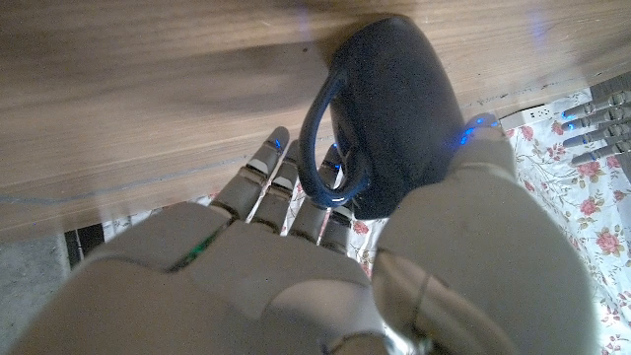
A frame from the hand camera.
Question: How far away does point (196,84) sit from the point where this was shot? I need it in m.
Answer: 0.139 m

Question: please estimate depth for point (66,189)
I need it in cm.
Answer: 24.2 cm

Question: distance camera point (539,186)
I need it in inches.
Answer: 28.1 in

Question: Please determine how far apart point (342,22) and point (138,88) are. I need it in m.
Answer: 0.121 m

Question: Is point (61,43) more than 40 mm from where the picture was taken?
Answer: Yes

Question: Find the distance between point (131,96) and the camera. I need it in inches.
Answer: 5.2 in

